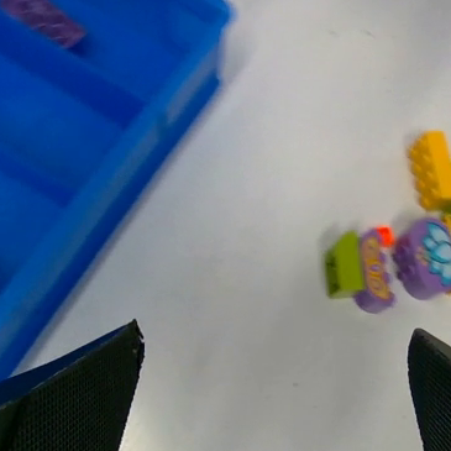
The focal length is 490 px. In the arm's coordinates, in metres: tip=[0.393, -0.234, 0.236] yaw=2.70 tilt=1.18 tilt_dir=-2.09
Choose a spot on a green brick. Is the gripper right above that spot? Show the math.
Green brick: at (344, 263)
Where the gripper would land: (229, 386)
Gap right in the image ~ 0.081 m
Gap up in the image ~ 0.093 m
Image right, in the arm's axes = (cos(yaw), sin(yaw)) = (cos(2.70), sin(2.70)) = (-0.904, 0.427)
Image up, in the arm's axes = (-sin(yaw), cos(yaw)) = (-0.427, -0.904)
Move = gap right * image right + gap up * image up = 0.081 * (-0.904, 0.427) + 0.093 * (-0.427, -0.904) = (-0.113, -0.049) m
Goal = tip + move = (0.393, -0.234) + (-0.113, -0.049) = (0.280, -0.283) m
Distance to move = sqrt((-0.113)**2 + (-0.049)**2) = 0.123 m
Lined up (within 0.02 m)? 0.123 >= 0.02, so no
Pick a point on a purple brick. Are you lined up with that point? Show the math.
Purple brick: at (376, 298)
Where the gripper would land: (229, 386)
Gap right in the image ~ 0.107 m
Gap up in the image ~ 0.068 m
Image right, in the arm's axes = (cos(yaw), sin(yaw)) = (cos(2.70), sin(2.70)) = (-0.904, 0.427)
Image up, in the arm's axes = (-sin(yaw), cos(yaw)) = (-0.427, -0.904)
Move = gap right * image right + gap up * image up = 0.107 * (-0.904, 0.427) + 0.068 * (-0.427, -0.904) = (-0.126, -0.016) m
Goal = tip + move = (0.393, -0.234) + (-0.126, -0.016) = (0.267, -0.250) m
Distance to move = sqrt((-0.126)**2 + (-0.016)**2) = 0.127 m
Lined up (within 0.02 m)? 0.127 >= 0.02, so no
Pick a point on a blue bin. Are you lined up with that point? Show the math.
Blue bin: at (33, 140)
Where the gripper would land: (229, 386)
Gap right in the image ~ -0.161 m
Gap up in the image ~ 0.182 m
Image right, in the arm's axes = (cos(yaw), sin(yaw)) = (cos(2.70), sin(2.70)) = (-0.904, 0.427)
Image up, in the arm's axes = (-sin(yaw), cos(yaw)) = (-0.427, -0.904)
Move = gap right * image right + gap up * image up = -0.161 * (-0.904, 0.427) + 0.182 * (-0.427, -0.904) = (0.068, -0.233) m
Goal = tip + move = (0.393, -0.234) + (0.068, -0.233) = (0.461, -0.467) m
Distance to move = sqrt(0.068**2 + (-0.233)**2) = 0.243 m
Lined up (within 0.02 m)? 0.243 >= 0.02, so no
